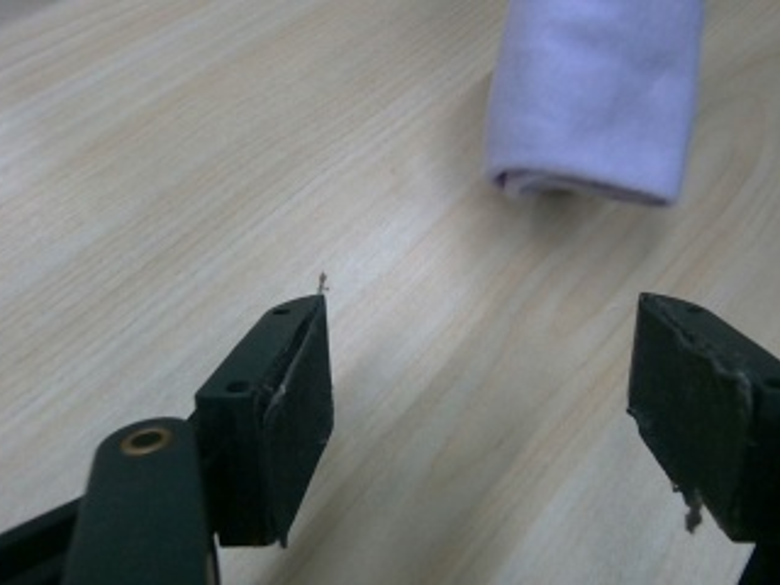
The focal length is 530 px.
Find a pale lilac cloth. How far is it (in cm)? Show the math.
Position in the image: (598, 69)
Endpoints: (491, 92), (693, 103)
Size in the image = sqrt((693 - 491)^2 + (103 - 92)^2) = 202 px
Actual size ≈ 4.8 cm
Depth = focal length * actual size / size in the image = 530 * 4.8 / 202 = 12.6 cm
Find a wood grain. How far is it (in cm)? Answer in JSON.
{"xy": [191, 152], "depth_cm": 14.1}
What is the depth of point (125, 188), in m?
0.133
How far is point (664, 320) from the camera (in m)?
0.086
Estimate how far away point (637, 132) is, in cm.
11.9
